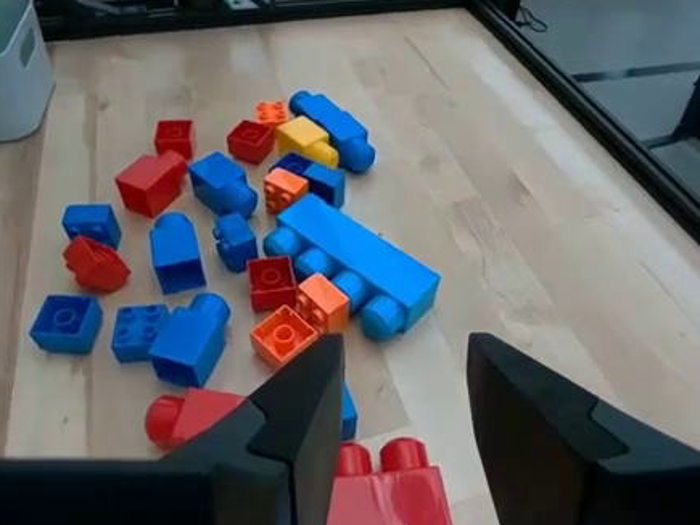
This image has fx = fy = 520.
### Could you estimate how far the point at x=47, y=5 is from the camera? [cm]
~59.2cm

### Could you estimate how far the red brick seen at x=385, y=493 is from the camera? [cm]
~26.9cm

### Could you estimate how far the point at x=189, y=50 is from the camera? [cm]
~62.1cm

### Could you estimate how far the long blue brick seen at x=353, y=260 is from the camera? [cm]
~37.4cm

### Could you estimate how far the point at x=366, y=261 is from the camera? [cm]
~37.3cm

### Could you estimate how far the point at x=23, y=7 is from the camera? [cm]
~51.2cm

